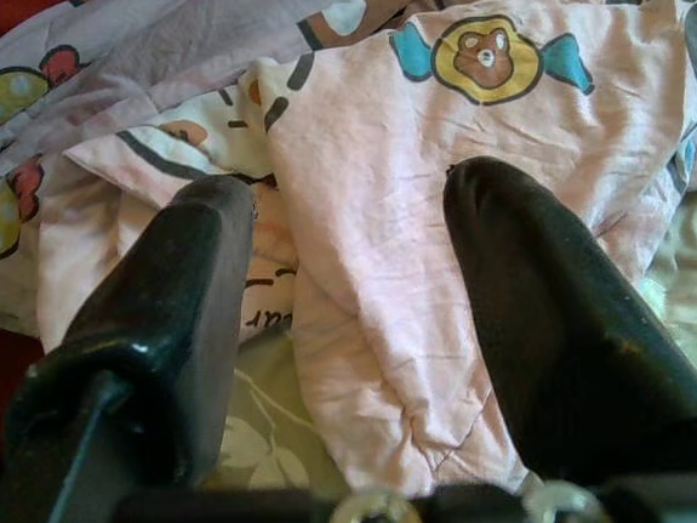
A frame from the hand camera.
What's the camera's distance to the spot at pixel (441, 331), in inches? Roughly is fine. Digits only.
10
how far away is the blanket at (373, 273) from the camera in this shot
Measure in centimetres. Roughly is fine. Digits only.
26
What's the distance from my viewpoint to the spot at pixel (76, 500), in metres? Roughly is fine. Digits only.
0.05
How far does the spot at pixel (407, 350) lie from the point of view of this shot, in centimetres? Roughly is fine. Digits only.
25
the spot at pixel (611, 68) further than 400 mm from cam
No
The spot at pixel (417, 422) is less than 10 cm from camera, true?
No
